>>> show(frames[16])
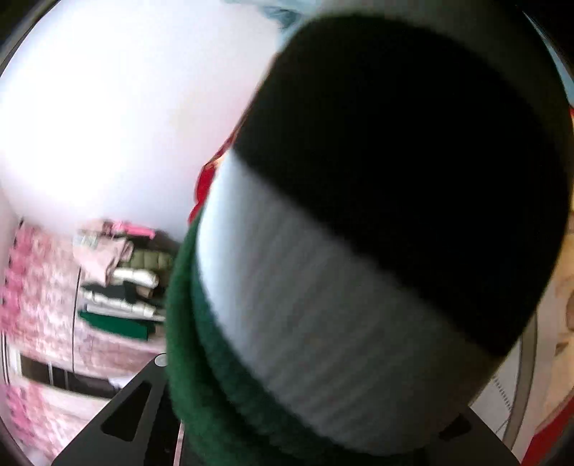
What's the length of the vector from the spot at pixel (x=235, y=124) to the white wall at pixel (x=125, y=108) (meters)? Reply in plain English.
Somewhere around 0.621 metres.
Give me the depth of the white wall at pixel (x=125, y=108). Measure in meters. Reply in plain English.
Close to 0.711 metres.
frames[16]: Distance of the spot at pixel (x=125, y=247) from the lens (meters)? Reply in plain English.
I'd say 1.460 metres.
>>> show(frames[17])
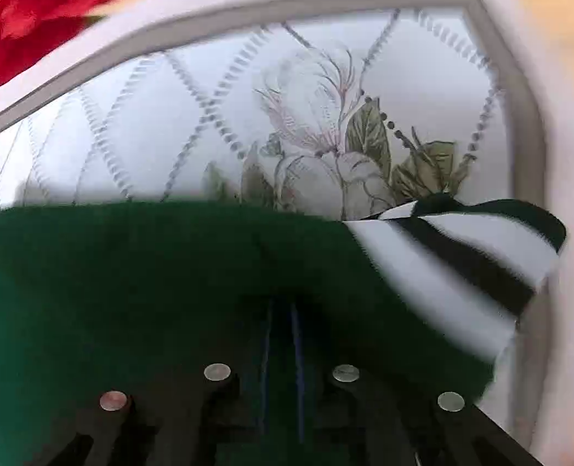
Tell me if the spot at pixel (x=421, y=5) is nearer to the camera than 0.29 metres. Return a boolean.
true
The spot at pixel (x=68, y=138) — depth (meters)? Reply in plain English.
Looks like 0.201 metres.
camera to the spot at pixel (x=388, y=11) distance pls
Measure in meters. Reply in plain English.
Maybe 0.163 metres.
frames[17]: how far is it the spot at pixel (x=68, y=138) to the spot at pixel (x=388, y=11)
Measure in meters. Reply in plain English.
Best guess: 0.238 metres.
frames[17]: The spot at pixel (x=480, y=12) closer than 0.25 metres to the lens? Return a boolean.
true
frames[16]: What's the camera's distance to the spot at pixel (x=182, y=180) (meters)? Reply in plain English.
It's about 1.286 metres away.
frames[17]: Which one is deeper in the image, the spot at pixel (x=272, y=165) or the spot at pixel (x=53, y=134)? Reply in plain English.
The farther one is the spot at pixel (x=53, y=134).
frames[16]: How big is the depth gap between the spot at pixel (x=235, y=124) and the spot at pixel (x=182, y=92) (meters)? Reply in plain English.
About 0.229 metres further away.
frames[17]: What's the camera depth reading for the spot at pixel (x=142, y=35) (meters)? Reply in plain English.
It's 0.192 metres away.
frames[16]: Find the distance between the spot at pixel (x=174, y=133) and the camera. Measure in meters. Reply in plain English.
Roughly 0.951 metres from the viewpoint.
